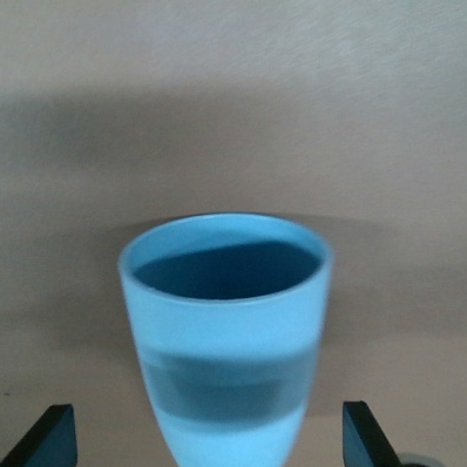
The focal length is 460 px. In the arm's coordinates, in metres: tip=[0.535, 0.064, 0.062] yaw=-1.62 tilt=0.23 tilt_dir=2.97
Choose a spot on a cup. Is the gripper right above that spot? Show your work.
Cup: pixel (225, 350)
Spot straight below the gripper: (211, 400)
Error right in the image ≈ 0.007 m
Error up in the image ≈ 0.023 m
Image right, in the arm's axes = (cos(yaw), sin(yaw)) = (cos(-1.62), sin(-1.62)) = (-0.049, -0.999)
Image up, in the arm's axes = (-sin(yaw), cos(yaw)) = (0.999, -0.049)
Move = error right × image right + error up × image up = 0.007 × (-0.049, -0.999) + 0.023 × (0.999, -0.049) = (0.023, -0.008) m
Target = tip + move = (0.535, 0.064) + (0.023, -0.008) = (0.558, 0.056) m
Distance to move = √(0.023² + (-0.008)²) = 0.024 m
Lined up (within 0.02 m)? 0.024 ≥ 0.02, so no
